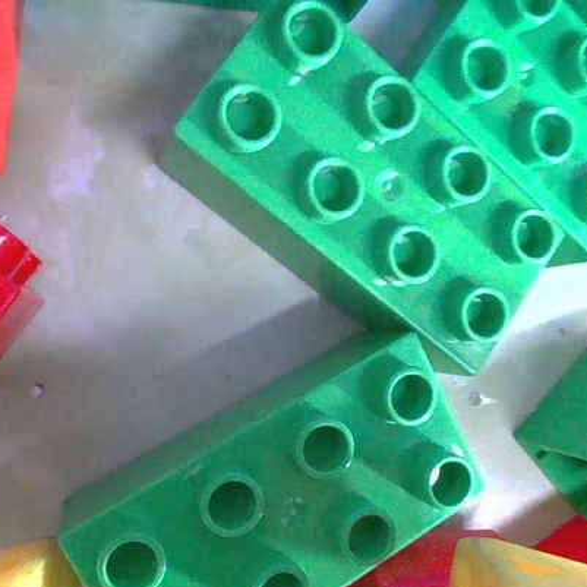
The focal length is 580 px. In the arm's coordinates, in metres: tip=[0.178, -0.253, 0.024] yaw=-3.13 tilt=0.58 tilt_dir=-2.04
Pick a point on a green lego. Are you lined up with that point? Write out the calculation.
Green lego: at (273, 513)
Where the gripper would land: (264, 530)
Offset right in the picture ~ -0.001 m
Offset up in the picture ~ 0.005 m
Picture right, in the arm's axes = (cos(yaw), sin(yaw)) = (cos(-3.13), sin(-3.13)) = (-1.000, -0.012)
Picture up, in the arm's axes = (-sin(yaw), cos(yaw)) = (0.012, -1.000)
Move = offset right * picture right + offset up * picture up = -0.001 * (-1.000, -0.012) + 0.005 * (0.012, -1.000) = (0.001, -0.005) m
Target = tip + move = (0.178, -0.253) + (0.001, -0.005) = (0.179, -0.258) m
Length of the move = sqrt(0.001**2 + (-0.005)**2) = 0.005 m
Lined up (within 0.02 m)? 0.005 < 0.02, so yes
